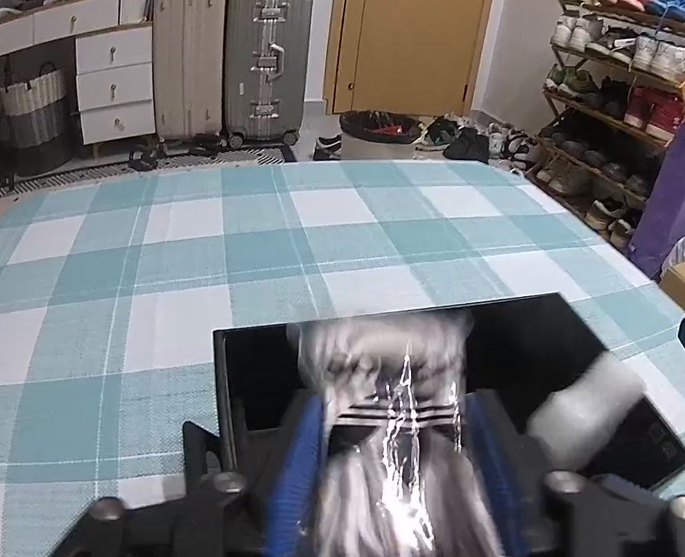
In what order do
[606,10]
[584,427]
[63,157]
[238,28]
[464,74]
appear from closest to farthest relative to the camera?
[584,427] < [606,10] < [238,28] < [63,157] < [464,74]

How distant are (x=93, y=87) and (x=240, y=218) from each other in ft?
5.228

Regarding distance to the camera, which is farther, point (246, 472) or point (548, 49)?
point (548, 49)

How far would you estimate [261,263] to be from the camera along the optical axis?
0.338m

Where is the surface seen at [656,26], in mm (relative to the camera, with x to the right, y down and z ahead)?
(1014, -875, 948)

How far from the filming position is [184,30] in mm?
1410

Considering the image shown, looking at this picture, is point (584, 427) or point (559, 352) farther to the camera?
point (559, 352)

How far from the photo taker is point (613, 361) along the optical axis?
15.2 cm

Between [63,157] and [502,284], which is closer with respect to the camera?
[502,284]

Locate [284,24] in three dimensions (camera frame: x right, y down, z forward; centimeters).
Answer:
(-26.2, -101.9, 149.3)

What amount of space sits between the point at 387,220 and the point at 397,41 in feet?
7.010

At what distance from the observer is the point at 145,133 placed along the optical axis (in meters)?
1.641

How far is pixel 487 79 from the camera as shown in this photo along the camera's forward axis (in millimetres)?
2337

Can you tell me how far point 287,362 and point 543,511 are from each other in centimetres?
13.5

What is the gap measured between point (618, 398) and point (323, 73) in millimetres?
2320

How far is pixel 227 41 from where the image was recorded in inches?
59.47

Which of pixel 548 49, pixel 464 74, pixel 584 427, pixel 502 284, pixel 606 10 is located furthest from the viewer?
pixel 464 74

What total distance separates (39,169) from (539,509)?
82.06 inches

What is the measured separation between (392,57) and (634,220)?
1.579 metres

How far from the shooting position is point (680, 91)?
0.939 m

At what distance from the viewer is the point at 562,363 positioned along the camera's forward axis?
7.84 inches

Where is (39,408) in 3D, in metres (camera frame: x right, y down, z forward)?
(-0.188, 0.076, 0.203)

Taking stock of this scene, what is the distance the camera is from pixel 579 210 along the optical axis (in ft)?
4.905
